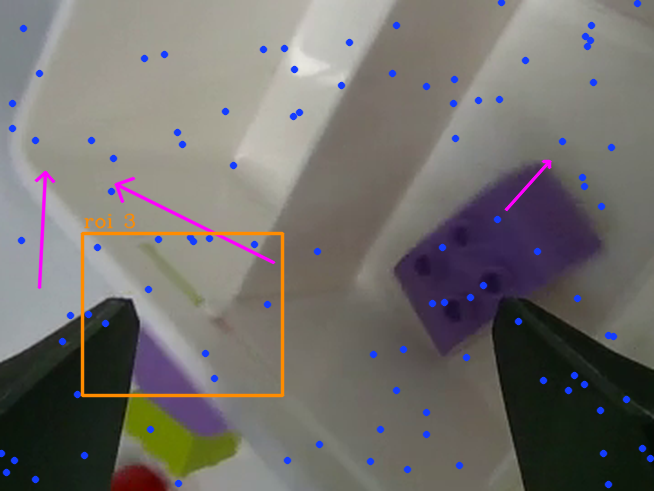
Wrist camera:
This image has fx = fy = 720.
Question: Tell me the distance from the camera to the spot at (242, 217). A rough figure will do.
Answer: around 266 mm

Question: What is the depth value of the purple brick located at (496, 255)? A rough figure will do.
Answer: around 207 mm

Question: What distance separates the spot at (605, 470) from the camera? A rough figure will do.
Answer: around 95 mm

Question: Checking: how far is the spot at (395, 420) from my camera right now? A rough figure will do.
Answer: around 200 mm

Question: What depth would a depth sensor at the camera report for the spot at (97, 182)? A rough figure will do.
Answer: around 233 mm

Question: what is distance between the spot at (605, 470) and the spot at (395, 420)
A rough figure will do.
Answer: around 108 mm

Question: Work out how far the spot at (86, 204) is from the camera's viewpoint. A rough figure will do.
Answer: around 220 mm

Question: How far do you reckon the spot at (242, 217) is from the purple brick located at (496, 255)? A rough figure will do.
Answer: around 101 mm

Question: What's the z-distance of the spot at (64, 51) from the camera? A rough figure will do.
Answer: around 217 mm

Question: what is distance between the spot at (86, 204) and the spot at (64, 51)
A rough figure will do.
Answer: around 48 mm

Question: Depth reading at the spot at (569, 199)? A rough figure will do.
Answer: around 216 mm

